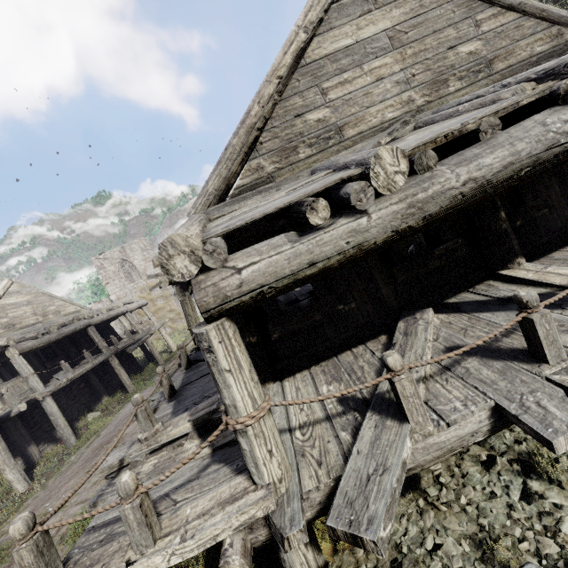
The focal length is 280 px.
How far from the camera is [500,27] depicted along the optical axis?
16.7 feet

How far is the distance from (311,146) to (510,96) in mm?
2863

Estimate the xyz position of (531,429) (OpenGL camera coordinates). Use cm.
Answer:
(208, -123, -239)

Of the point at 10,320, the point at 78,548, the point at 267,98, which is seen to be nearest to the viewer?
the point at 78,548

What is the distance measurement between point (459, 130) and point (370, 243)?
1.56 metres

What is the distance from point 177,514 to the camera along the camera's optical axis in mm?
2971

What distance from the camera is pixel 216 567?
4207 millimetres

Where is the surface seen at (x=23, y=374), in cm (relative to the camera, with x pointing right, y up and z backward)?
(-1121, -391, -1222)

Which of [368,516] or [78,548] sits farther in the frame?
[78,548]

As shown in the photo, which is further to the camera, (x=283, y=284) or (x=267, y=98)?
(x=267, y=98)

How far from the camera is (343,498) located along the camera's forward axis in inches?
96.7

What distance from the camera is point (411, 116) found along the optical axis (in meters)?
4.42

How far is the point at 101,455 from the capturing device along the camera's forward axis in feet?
32.1

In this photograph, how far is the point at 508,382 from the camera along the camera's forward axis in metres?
2.87

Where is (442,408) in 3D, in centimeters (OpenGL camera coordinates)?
(163, -129, -293)

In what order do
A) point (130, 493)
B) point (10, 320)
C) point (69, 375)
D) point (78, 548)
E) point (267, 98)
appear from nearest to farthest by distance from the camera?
1. point (130, 493)
2. point (78, 548)
3. point (267, 98)
4. point (69, 375)
5. point (10, 320)

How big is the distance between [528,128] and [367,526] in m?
3.91

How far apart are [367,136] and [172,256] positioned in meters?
4.36

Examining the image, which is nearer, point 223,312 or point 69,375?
point 223,312

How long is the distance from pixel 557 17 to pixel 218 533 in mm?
9313

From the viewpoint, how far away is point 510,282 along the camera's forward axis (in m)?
4.65

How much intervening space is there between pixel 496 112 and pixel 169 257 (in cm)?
365

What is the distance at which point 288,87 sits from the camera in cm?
498
